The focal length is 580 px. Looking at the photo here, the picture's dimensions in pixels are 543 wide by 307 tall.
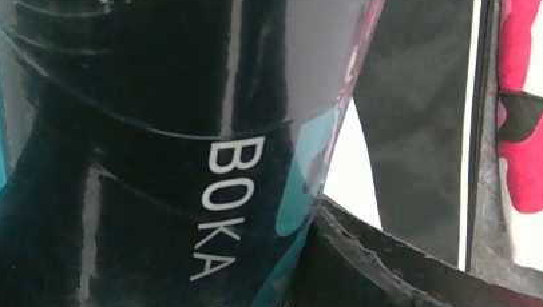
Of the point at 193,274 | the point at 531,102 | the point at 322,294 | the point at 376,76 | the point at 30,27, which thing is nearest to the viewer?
the point at 30,27

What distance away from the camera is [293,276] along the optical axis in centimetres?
11.5

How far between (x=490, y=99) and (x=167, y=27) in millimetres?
296

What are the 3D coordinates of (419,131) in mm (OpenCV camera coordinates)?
(71, -12, 308)

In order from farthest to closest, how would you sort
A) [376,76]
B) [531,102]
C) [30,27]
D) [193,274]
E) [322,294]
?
[531,102]
[376,76]
[322,294]
[193,274]
[30,27]

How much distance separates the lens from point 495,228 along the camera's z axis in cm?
35.2

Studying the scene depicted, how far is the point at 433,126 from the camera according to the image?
31.1 cm

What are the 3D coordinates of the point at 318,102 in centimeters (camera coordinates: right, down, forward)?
(0.6, -0.7, 7.9)

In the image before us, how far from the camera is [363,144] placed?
0.30 m

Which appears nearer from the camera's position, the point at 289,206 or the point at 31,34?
the point at 31,34

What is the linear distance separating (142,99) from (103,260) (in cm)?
3.0

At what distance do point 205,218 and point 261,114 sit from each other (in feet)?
0.06

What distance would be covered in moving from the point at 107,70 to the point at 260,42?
1.8 cm

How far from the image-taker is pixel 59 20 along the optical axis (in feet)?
0.20

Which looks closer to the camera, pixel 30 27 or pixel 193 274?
pixel 30 27

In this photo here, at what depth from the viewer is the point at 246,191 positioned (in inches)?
3.19

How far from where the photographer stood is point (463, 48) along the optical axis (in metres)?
0.31

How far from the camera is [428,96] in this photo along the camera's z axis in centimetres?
30.6

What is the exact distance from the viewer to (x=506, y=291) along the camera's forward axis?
83 millimetres

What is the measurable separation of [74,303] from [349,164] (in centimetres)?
21.8

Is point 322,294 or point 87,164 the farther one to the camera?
point 322,294

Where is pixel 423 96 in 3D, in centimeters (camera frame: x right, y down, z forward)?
(7.3, -2.9, 30.5)

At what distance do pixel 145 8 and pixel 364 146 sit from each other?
24.5cm
